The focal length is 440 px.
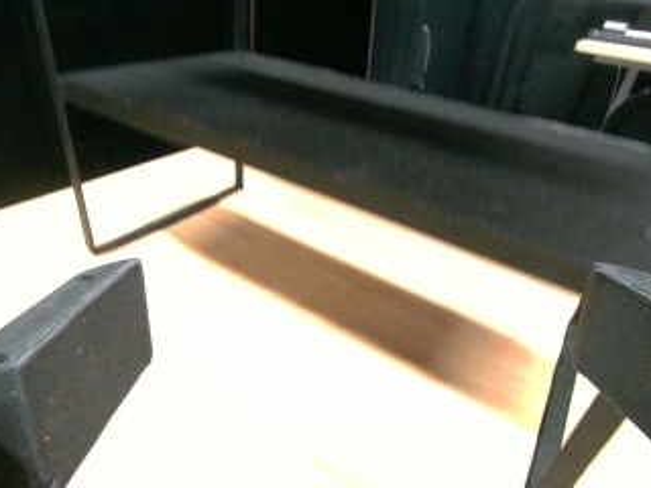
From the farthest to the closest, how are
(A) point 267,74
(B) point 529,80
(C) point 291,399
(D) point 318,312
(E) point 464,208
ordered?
1. (B) point 529,80
2. (A) point 267,74
3. (D) point 318,312
4. (C) point 291,399
5. (E) point 464,208

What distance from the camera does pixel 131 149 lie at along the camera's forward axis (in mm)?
484

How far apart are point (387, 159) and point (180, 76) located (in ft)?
0.613

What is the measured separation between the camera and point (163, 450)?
20.8 cm

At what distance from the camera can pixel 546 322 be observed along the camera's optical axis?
31.1 centimetres

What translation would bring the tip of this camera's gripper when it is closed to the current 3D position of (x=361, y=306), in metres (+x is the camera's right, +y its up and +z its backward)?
(0.017, -0.036, -0.194)

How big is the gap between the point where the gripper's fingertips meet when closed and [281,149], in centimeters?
10.5

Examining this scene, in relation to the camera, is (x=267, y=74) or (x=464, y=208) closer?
(x=464, y=208)

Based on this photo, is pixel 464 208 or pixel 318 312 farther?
pixel 318 312

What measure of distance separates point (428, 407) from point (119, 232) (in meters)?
0.265

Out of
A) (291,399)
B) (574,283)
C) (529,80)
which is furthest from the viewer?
(529,80)

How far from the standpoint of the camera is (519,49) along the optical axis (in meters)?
1.756

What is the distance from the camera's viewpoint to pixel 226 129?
8.70 inches

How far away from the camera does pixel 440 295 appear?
0.325 m

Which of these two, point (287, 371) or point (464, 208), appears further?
point (287, 371)

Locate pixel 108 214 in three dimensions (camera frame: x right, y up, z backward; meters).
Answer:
(-0.182, 0.025, -0.368)

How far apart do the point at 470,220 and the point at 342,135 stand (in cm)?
9.4

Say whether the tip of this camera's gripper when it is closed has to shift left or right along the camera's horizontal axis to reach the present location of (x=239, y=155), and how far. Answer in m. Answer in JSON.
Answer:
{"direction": "left", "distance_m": 0.048}

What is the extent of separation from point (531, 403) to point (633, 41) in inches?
58.44

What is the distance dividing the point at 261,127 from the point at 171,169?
0.833ft

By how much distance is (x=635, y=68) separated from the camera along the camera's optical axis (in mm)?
1136

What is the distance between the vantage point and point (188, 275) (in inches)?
12.41

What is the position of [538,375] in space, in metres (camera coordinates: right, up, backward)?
(0.130, -0.080, -0.270)

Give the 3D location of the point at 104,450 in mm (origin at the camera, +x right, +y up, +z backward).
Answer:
(-103, -97, -205)

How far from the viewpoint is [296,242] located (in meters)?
0.363

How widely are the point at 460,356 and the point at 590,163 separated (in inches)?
5.22

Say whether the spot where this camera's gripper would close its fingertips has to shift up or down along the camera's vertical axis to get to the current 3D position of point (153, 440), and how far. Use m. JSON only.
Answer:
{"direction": "down", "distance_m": 0.088}
